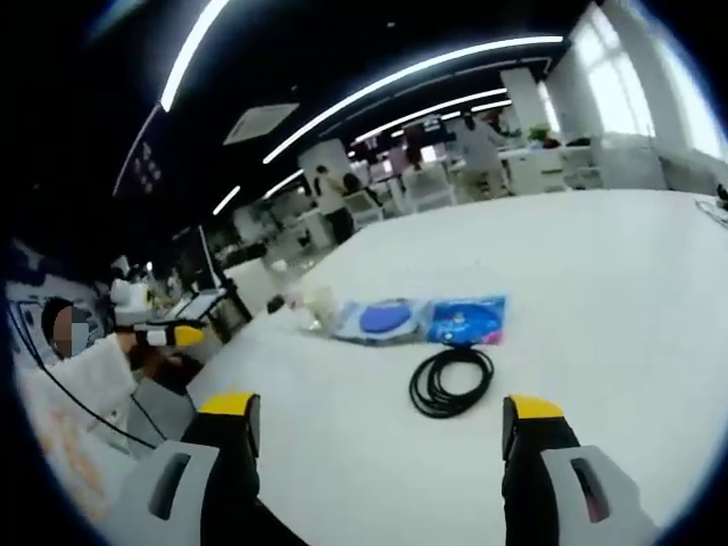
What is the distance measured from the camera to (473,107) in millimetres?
4073

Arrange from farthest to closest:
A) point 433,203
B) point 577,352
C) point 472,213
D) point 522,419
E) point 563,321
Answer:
point 433,203 → point 472,213 → point 563,321 → point 577,352 → point 522,419

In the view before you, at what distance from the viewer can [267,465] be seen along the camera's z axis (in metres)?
0.255

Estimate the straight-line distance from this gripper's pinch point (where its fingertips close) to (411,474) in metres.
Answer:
0.173

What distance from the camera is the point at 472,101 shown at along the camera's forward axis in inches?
160.10

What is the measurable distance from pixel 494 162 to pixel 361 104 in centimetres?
337.4

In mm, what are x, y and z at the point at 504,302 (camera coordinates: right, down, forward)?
(200, 29, 340)

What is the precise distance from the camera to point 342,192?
3.339 m

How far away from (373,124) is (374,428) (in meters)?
5.624

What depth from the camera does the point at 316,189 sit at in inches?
130.21

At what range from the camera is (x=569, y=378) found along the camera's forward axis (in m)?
0.210

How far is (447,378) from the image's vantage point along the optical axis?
1.004 feet

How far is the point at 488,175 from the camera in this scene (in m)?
2.456

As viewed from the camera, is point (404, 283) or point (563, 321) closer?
point (563, 321)

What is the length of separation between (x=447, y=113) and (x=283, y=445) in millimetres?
5977

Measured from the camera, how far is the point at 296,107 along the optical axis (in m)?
2.586

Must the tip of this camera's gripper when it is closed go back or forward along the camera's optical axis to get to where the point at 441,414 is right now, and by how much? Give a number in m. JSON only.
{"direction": "forward", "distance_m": 0.128}

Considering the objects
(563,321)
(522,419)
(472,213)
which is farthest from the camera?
(472,213)

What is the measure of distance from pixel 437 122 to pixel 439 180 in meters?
1.236

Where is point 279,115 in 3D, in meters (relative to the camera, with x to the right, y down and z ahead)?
(-1.376, -2.368, 2.570)

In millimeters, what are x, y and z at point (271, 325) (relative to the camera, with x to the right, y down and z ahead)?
(-323, 129, 677)

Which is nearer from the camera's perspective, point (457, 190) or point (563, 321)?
point (563, 321)

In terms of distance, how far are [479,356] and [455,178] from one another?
122.79 inches

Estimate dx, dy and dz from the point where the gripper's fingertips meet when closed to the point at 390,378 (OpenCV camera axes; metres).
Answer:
(0.009, 0.088, 0.219)

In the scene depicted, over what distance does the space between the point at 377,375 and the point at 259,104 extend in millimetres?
3264

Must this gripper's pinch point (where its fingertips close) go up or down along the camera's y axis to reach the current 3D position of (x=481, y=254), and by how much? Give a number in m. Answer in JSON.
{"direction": "up", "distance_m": 0.130}

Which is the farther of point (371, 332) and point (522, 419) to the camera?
point (371, 332)
